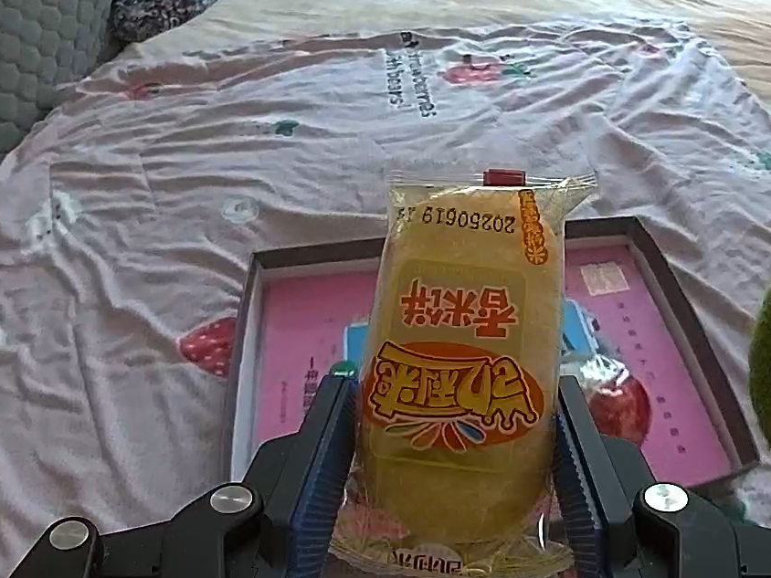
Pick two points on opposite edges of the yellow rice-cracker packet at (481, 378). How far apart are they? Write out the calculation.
True size ≈ 3.9 cm
Opposite edges: (361, 371), (556, 383)
Apparent size = √((556 − 361)² + (383 − 371)²) = 195 px
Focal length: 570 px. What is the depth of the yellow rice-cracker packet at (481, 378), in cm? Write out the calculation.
Depth = focal length × true size / apparent size = 570 × 3.9 / 195 = 11.4 cm
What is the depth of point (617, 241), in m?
0.45
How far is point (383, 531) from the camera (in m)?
0.09
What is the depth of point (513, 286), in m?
0.12
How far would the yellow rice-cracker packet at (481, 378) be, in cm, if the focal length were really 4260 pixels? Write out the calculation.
Depth = focal length × true size / apparent size = 4260 × 3.9 / 195 = 85.2 cm
